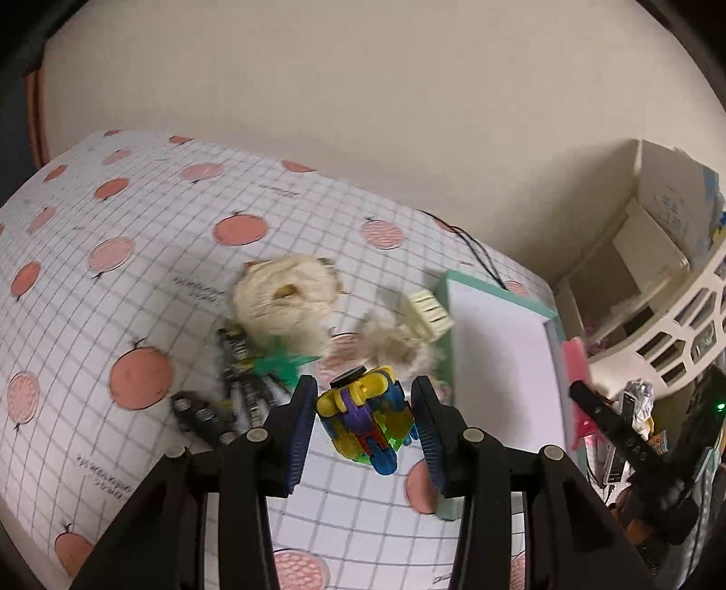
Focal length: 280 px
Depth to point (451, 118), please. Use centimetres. 38.2
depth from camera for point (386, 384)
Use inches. 4.1
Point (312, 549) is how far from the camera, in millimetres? 157
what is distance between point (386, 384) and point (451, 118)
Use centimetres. 48.3
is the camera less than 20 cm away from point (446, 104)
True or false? False
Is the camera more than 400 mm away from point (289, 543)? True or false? False
